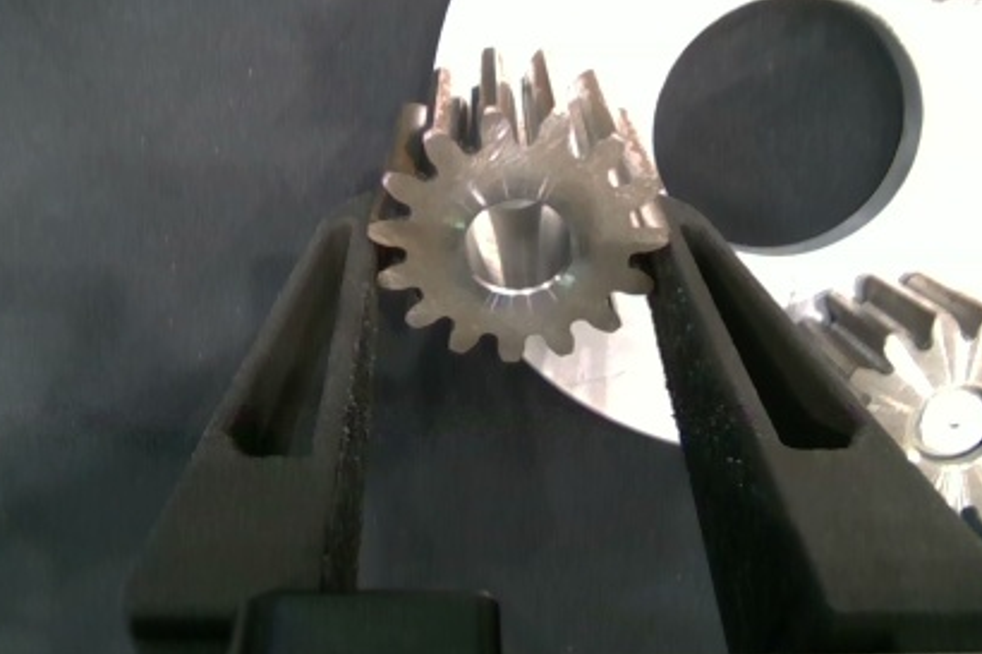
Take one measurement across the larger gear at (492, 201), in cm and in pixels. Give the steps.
Real size: about 3.6 cm
Opposite edges: (394, 169), (647, 251)
Apparent size = sqrt((647 - 394)^2 + (251 - 169)^2) = 266 px
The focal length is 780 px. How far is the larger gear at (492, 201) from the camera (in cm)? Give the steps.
Depth = focal length * real size / apparent size = 780 * 3.6 / 266 = 10.6 cm
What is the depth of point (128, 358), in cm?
18.2
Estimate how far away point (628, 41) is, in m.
0.15
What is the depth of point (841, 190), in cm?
15.5
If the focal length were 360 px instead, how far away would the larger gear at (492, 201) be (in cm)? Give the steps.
Depth = focal length * real size / apparent size = 360 * 3.6 / 266 = 4.9 cm
